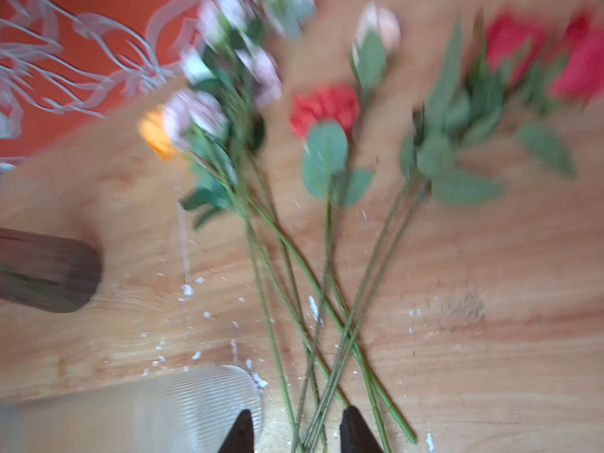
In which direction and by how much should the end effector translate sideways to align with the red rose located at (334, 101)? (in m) Right by 0.040 m
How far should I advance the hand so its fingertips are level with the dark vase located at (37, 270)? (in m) 0.275 m
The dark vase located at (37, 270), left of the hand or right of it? Left
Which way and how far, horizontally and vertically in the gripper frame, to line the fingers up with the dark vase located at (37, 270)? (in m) Left by 0.332 m, down by 0.106 m
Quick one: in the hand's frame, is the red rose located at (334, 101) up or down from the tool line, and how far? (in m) Up by 0.078 m
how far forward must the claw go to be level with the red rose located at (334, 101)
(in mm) 277 mm
